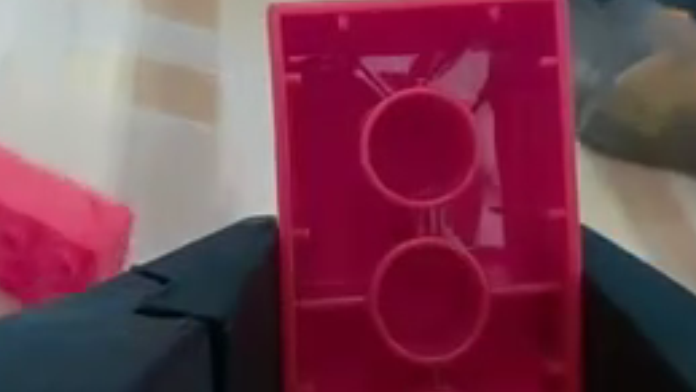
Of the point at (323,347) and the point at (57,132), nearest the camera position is the point at (323,347).
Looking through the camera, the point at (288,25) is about 3.8 inches away.
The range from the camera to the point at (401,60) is 3.7 inches.
